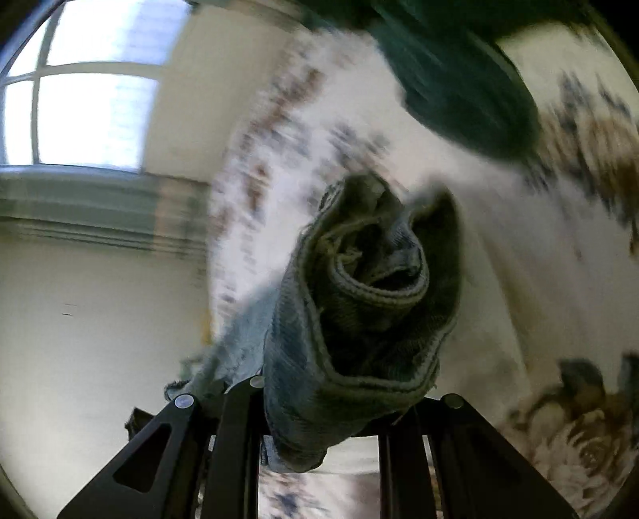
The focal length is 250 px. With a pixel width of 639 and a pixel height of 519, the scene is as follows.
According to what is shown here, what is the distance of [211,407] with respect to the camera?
71 mm

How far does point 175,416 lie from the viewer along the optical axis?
56 mm

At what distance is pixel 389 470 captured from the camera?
43mm

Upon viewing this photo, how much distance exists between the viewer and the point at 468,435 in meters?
0.048

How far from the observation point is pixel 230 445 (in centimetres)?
5.0

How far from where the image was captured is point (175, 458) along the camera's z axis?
0.040 meters
